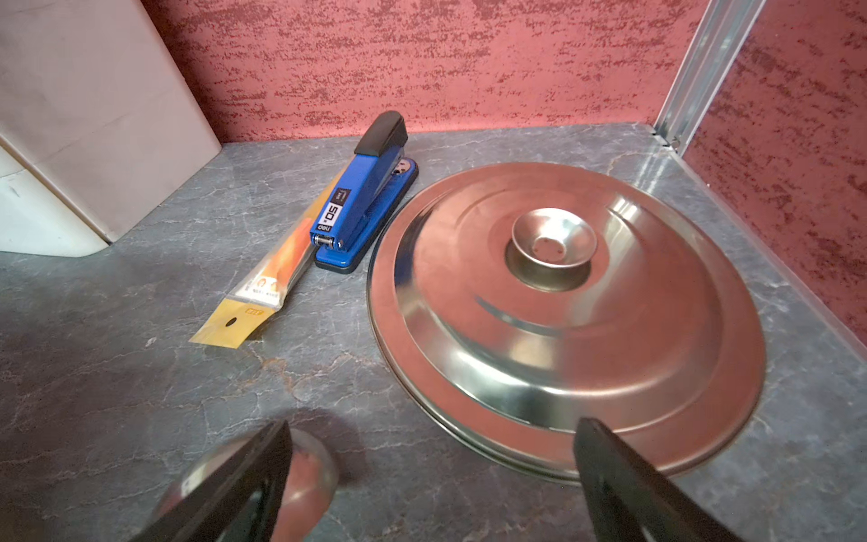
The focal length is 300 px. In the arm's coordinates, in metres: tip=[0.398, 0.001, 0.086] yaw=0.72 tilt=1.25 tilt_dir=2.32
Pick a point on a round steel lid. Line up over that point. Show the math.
Round steel lid: at (519, 345)
Going straight down, the gripper lands at: (441, 493)
Offset right in the picture ~ 0.048 m
Offset up in the picture ~ 0.066 m
Picture right, in the arm's axes = (cos(yaw), sin(yaw)) = (cos(0.72), sin(0.72)) = (0.752, 0.659)
Picture up, in the arm's axes = (-sin(yaw), cos(yaw)) = (-0.659, 0.752)
Move = offset right * picture right + offset up * picture up = 0.048 * (0.752, 0.659) + 0.066 * (-0.659, 0.752) = (-0.007, 0.081) m
New position = tip + move = (0.398, 0.001) + (-0.007, 0.081) = (0.391, 0.082) m
Distance to move = sqrt((-0.007)**2 + 0.081**2) = 0.081 m
Already lined up (within 0.02 m)? 0.081 >= 0.02, so no
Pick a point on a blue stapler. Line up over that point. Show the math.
Blue stapler: at (377, 177)
Going straight down, the gripper lands at: (441, 493)
Offset right in the picture ~ -0.048 m
Offset up in the picture ~ 0.204 m
Picture right, in the arm's axes = (cos(yaw), sin(yaw)) = (cos(0.72), sin(0.72)) = (0.752, 0.659)
Picture up, in the arm's axes = (-sin(yaw), cos(yaw)) = (-0.659, 0.752)
Move = offset right * picture right + offset up * picture up = -0.048 * (0.752, 0.659) + 0.204 * (-0.659, 0.752) = (-0.171, 0.122) m
New position = tip + move = (0.398, 0.001) + (-0.171, 0.122) = (0.227, 0.123) m
Distance to move = sqrt((-0.171)**2 + 0.122**2) = 0.210 m
Already lined up (within 0.02 m)? 0.210 >= 0.02, so no
